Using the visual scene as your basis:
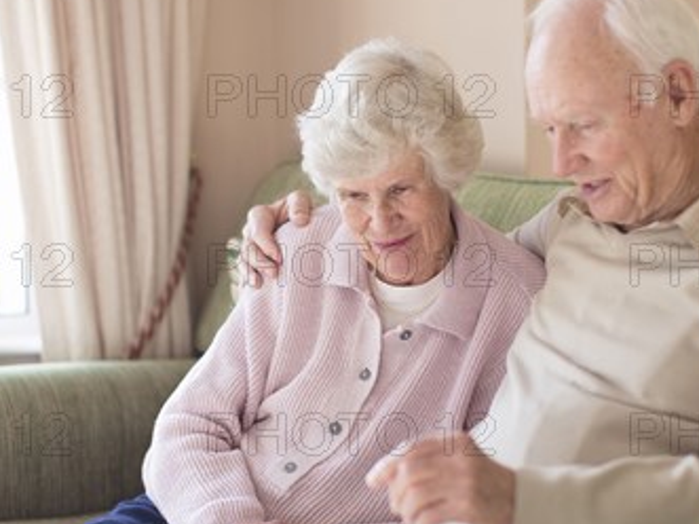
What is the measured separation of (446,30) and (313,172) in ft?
3.26

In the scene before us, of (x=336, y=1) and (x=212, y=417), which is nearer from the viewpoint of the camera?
(x=212, y=417)

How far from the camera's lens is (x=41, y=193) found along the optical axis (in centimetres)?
338

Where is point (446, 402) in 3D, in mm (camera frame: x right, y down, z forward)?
(138, 200, 2328)

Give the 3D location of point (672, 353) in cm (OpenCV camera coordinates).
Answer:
(39, 11, 194)

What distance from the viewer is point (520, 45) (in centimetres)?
311

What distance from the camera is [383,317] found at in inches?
94.0

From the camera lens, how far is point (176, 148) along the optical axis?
353 centimetres

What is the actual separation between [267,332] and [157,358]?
115cm

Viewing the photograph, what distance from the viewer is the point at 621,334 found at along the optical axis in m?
2.02

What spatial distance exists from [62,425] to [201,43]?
1.02 meters

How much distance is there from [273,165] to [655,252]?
1831 mm

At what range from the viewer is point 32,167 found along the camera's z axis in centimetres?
338

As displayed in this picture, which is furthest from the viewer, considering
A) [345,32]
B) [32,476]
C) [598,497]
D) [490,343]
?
[345,32]

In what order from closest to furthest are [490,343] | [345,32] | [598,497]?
1. [598,497]
2. [490,343]
3. [345,32]

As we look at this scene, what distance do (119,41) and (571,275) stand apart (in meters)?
1.59

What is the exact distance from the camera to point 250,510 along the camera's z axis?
2277 mm

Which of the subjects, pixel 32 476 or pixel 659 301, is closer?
pixel 659 301

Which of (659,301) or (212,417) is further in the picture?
(212,417)

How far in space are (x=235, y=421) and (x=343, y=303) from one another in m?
0.24

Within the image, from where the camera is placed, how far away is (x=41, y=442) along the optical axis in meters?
2.93

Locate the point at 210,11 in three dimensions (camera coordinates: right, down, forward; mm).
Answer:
(-308, -554, 3674)

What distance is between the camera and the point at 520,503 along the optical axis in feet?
5.69
